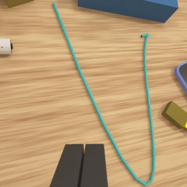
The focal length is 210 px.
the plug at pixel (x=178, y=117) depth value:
0.223 m
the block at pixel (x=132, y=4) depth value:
0.240 m
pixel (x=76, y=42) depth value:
0.228 m
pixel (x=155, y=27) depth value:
0.266 m
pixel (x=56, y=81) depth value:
0.209 m
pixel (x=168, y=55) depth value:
0.258 m
